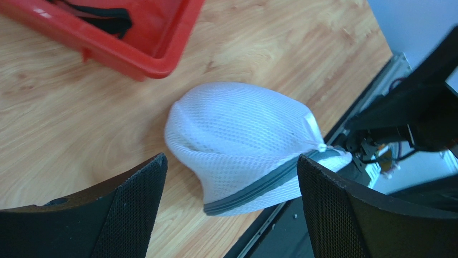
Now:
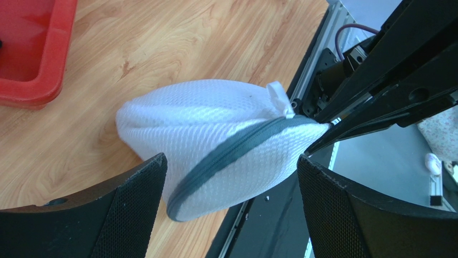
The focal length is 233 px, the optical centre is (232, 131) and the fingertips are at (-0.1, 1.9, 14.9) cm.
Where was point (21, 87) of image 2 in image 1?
[152, 62]
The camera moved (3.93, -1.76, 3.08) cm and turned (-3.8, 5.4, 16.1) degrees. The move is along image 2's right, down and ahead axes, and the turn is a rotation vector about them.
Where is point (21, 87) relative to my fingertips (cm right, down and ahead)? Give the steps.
In image 1: (152, 62)
Lens distortion: small
Without the rotation = (152, 62) rotated by (3.8, -5.4, -16.1) degrees = (105, 72)
Parallax in x = 105 - 21 = 84 px
Pixels from centre = 105 - 232 = -127 px
Depth = (focal length * move right - pixels from centre * move ahead) / parallax = (233 * 3.93 - (-127) * 3.08) / 84 = (915.69 - (-391.16)) / 84 = 1306.85 / 84 = 15.6 cm
Right of the camera: about -14.3 cm
Down from the camera: about -2.9 cm
Offset = (right, down, depth) - fingertips = (-14.3, -2.9, 15.6) - (-0.1, 1.9, 14.9) = (-14.2, -4.8, 0.7) cm
Between the fingers? no
